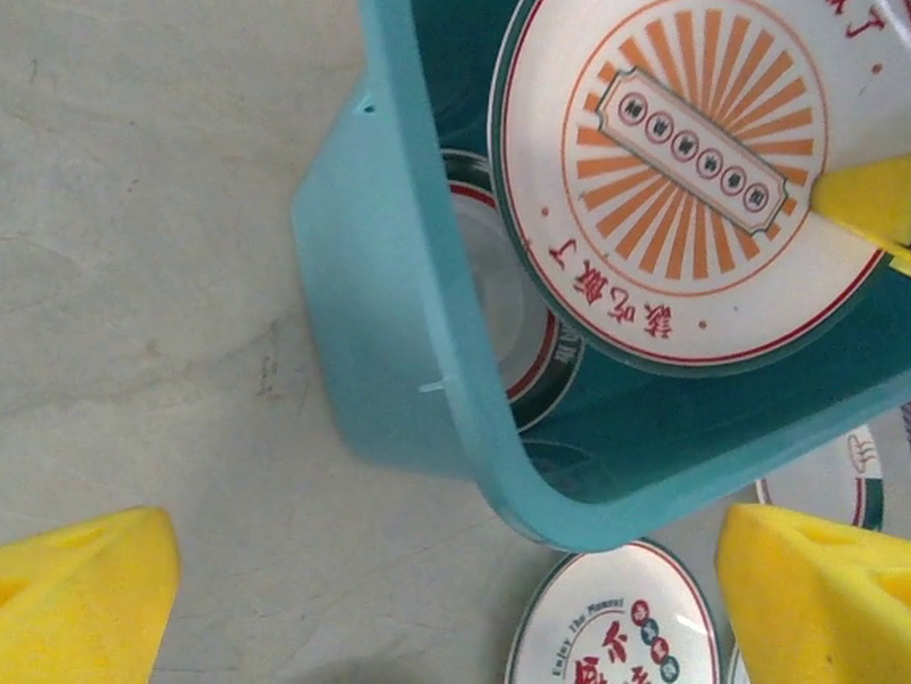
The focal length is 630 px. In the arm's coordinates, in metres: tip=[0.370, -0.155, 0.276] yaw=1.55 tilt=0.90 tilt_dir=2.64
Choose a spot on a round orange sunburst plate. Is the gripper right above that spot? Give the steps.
Round orange sunburst plate: at (693, 66)
Spot straight below the gripper: (177, 517)
Gap right in the image ≈ 0.129 m
Gap up in the image ≈ 0.160 m
Image right, in the arm's axes = (cos(yaw), sin(yaw)) = (cos(1.55), sin(1.55)) = (0.021, 1.000)
Image up, in the arm's axes = (-sin(yaw), cos(yaw)) = (-1.000, 0.021)
Move = gap right × image right + gap up × image up = 0.129 × (0.021, 1.000) + 0.160 × (-1.000, 0.021) = (-0.157, 0.132) m
Goal = tip + move = (0.370, -0.155) + (-0.157, 0.132) = (0.213, -0.023) m
Distance to move = √((-0.157)² + 0.132²) = 0.205 m
Lined up (within 0.02 m)? 0.205 ≥ 0.02, so no
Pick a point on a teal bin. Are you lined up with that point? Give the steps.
Teal bin: at (378, 273)
Spot straight below the gripper: (177, 517)
Gap right in the image ≈ 0.051 m
Gap up in the image ≈ 0.098 m
Image right, in the arm's axes = (cos(yaw), sin(yaw)) = (cos(1.55), sin(1.55)) = (0.021, 1.000)
Image up, in the arm's axes = (-sin(yaw), cos(yaw)) = (-1.000, 0.021)
Move = gap right × image right + gap up × image up = 0.051 × (0.021, 1.000) + 0.098 × (-1.000, 0.021) = (-0.097, 0.053) m
Goal = tip + move = (0.370, -0.155) + (-0.097, 0.053) = (0.273, -0.102) m
Distance to move = √((-0.097)² + 0.053²) = 0.111 m
Lined up (within 0.02 m)? 0.111 ≥ 0.02, so no
